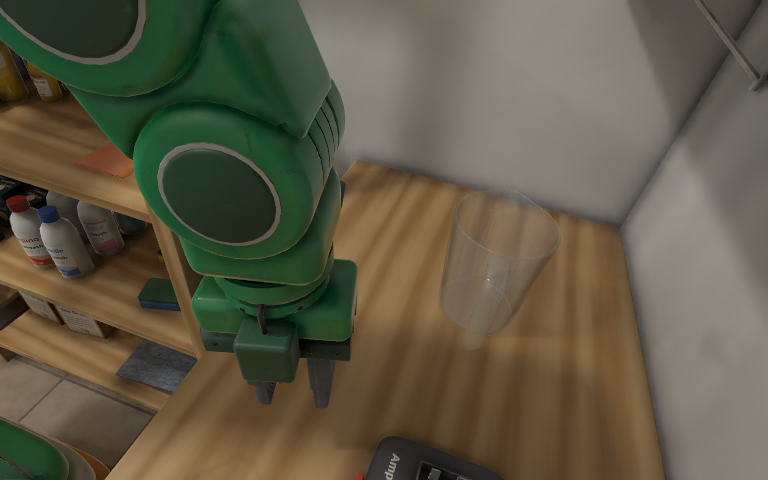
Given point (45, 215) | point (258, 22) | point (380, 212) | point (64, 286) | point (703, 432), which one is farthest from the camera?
point (64, 286)

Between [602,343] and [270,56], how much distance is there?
541 mm

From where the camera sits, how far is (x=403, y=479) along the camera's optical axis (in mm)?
367

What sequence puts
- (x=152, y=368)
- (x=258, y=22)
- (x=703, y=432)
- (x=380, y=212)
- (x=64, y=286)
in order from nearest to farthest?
(x=258, y=22)
(x=703, y=432)
(x=380, y=212)
(x=64, y=286)
(x=152, y=368)

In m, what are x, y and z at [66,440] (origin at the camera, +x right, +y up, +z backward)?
(-0.884, -0.558, -1.157)

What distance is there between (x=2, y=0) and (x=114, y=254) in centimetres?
106.7

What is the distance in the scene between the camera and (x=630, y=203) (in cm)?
70.4

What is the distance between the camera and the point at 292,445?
0.40 metres

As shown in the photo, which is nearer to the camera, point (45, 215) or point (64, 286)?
point (45, 215)

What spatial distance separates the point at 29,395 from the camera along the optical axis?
1238 mm

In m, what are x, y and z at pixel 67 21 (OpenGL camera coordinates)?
(-0.093, 0.064, -0.122)

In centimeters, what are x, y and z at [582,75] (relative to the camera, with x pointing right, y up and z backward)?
(29.2, 24.2, -61.1)

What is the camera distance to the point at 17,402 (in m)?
1.22

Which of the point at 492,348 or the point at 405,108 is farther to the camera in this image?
the point at 405,108

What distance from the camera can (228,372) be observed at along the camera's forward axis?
44.9 centimetres

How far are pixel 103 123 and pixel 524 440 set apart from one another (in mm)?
446

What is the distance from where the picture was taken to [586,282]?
617 millimetres

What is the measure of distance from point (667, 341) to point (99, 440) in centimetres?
139.2

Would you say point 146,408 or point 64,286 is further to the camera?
point 146,408

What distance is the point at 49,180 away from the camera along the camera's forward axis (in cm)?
64.6

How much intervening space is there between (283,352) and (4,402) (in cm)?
150.1

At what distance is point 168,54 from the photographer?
0.424 ft

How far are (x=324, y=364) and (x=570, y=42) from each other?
56.4 cm
